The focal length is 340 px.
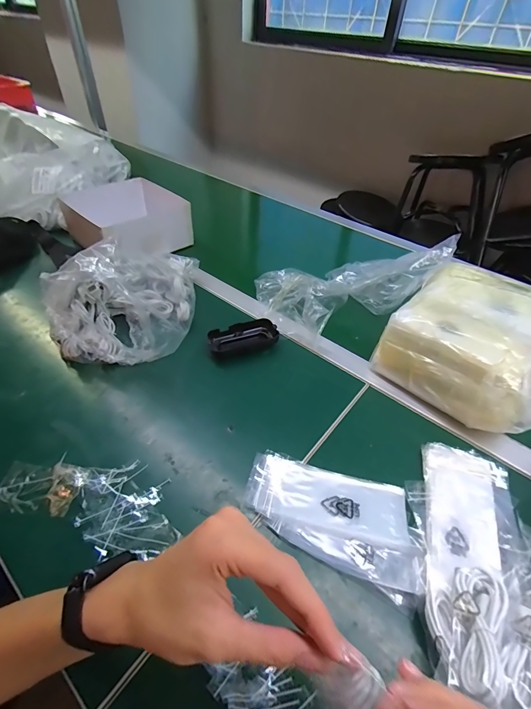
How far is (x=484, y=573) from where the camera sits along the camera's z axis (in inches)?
12.37

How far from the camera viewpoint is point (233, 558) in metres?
0.181

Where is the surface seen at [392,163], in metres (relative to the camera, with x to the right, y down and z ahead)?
(0.811, -1.219, 2.160)

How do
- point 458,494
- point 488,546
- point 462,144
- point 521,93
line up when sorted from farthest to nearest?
1. point 462,144
2. point 521,93
3. point 458,494
4. point 488,546

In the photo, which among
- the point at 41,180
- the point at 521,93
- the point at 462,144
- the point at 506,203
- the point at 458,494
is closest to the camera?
the point at 458,494

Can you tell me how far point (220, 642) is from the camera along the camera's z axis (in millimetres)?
178

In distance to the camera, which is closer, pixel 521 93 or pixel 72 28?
pixel 72 28

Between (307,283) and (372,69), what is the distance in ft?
6.781

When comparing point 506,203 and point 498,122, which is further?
point 498,122

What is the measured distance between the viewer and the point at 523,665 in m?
0.269

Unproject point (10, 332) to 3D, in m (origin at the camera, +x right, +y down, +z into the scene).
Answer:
(-0.428, -0.037, 0.567)

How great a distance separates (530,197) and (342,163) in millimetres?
1257

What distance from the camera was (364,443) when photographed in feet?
1.429

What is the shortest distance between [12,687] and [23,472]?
0.675 feet

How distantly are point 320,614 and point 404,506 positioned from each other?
239 mm

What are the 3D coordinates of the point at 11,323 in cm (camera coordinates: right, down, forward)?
(-43.0, -5.2, 57.2)

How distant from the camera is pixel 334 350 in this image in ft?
1.858

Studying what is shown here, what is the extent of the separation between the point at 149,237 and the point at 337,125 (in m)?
1.958

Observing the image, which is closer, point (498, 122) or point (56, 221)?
point (56, 221)

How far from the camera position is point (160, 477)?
395 mm

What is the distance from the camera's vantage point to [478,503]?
374mm

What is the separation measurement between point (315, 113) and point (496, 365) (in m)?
2.221

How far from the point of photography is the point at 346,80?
193.4cm
